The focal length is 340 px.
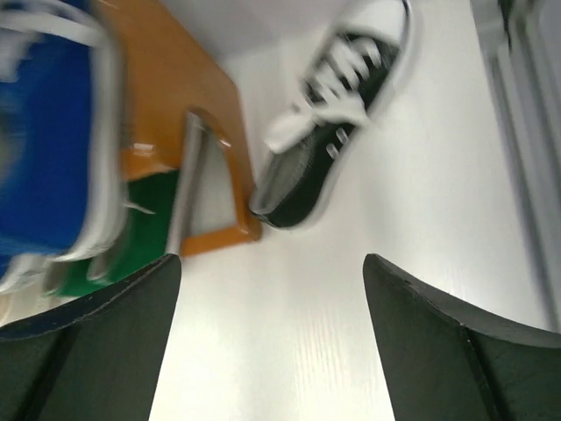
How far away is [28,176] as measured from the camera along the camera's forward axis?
0.623 ft

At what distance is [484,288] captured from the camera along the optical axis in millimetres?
288

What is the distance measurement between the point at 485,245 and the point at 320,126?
0.17 m

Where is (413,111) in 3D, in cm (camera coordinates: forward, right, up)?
(33.0, 12.8, 9.8)

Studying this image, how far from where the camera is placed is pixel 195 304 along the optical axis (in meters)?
0.38

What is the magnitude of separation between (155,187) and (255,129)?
12.7 centimetres

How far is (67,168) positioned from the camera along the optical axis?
204 mm

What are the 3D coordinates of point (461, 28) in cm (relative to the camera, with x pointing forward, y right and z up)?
(32.6, 17.4, 17.8)

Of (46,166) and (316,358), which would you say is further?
(316,358)

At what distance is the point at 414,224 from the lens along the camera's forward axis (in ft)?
1.03

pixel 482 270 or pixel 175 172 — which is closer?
pixel 482 270

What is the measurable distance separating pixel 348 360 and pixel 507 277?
0.15 metres

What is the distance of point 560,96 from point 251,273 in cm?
32.6

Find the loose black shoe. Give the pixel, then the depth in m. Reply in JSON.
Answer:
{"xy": [329, 140], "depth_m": 0.300}

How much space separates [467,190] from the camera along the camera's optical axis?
0.995ft

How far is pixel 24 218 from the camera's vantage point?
0.19m

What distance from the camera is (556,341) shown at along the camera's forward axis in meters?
0.06

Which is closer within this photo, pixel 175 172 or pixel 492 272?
pixel 492 272
